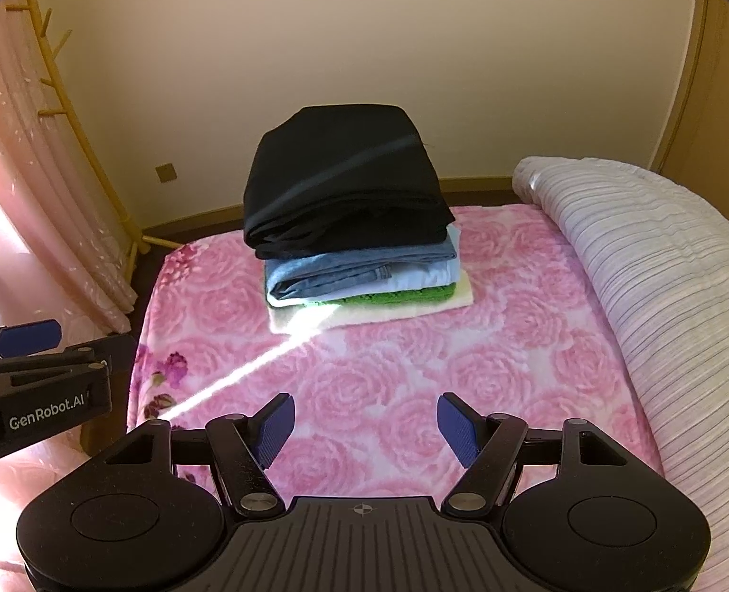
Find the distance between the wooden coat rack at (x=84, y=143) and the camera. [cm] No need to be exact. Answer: 88
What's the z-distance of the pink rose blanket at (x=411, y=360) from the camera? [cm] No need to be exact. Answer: 52
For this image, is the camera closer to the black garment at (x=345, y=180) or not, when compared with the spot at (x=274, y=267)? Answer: Yes.
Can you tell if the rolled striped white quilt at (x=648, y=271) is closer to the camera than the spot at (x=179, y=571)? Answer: No.
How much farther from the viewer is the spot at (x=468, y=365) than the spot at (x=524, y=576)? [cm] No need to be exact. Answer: 47
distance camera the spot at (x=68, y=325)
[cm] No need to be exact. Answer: 82
